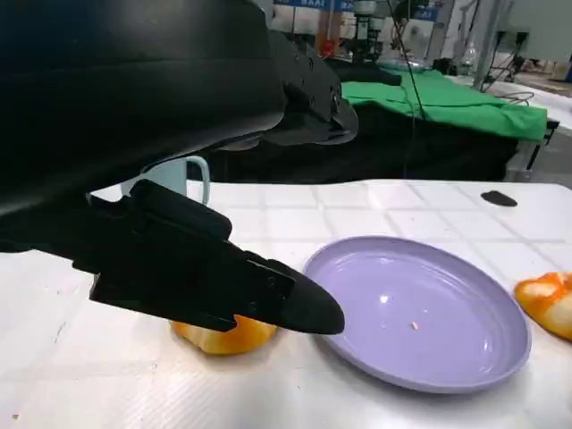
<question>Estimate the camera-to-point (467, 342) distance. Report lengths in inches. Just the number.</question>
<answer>11.8</answer>
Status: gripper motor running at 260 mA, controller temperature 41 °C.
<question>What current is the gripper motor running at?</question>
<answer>260 mA</answer>
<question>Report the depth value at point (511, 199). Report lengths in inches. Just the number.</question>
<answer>23.6</answer>
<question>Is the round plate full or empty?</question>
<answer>It is empty apart from a tiny crumb-like speck.</answer>
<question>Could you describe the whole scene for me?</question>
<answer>A black gripper reaches over a white table with a purple plate, two bread-like items with orange and golden colouring, and a pale cup with a handle partly hidden behind the gripper. A small dark object lies toward the far right of the table. Behind it is another table with a green cover, in what looks like a workshop or lab with equipment and cables.</answer>
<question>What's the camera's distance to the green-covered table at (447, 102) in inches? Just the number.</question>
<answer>34.0</answer>
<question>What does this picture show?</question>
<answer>It shows a black robotic gripper above a white table holding a purple plate, bread-like items and a pale cup.</answer>
